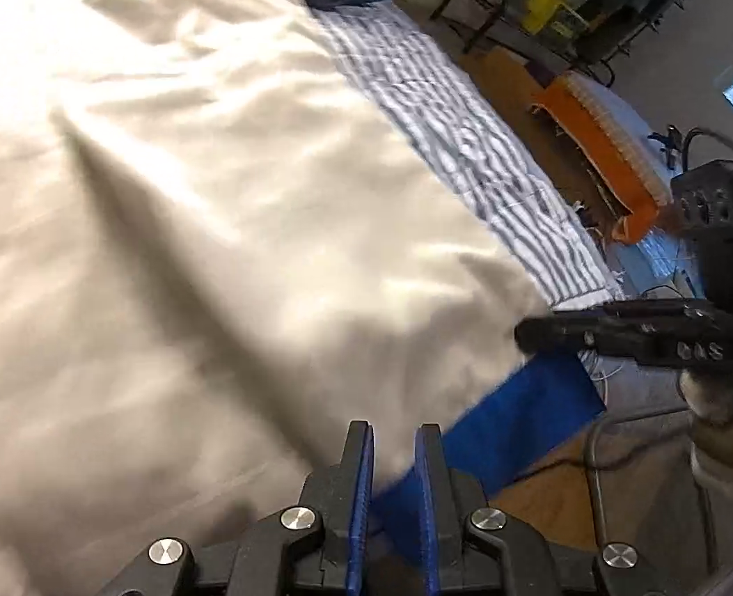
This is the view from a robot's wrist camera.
[request] Depth difference? the bed at (461, 118) vs. the surface at (191, 280). In inches, please. A rough figure will do. Just the number.
[reply] 12
[request] depth from camera for the garment at (112, 200)
In inches, please. A rough figure will do. Just the number.
[reply] 7
[request] Which one is less deep in the scene, the surface at (456, 29) or the surface at (85, 387)?
[reply] surface at (85, 387)
[request] If I'm looking through this camera, how far away is the surface at (30, 260) in inches? A rough figure will do. Just the number.
[reply] 6
[request] Give an estimate of the distance between the surface at (30, 260) and the bed at (461, 118). In inches, please. A rough figure will do. Just the number.
[reply] 18
